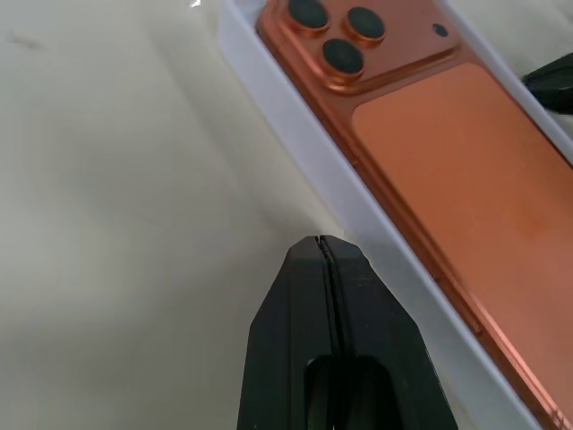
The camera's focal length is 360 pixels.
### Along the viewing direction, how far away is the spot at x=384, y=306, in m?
Approximately 0.064 m.

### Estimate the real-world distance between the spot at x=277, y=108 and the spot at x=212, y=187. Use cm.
Somewhere around 3.0 cm.

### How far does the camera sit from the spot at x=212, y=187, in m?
0.102 m.

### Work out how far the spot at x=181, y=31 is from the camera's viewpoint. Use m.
0.113 m.

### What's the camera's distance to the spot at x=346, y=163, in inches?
The camera is 3.7 in from the spot at x=346, y=163.

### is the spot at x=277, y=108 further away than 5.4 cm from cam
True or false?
true

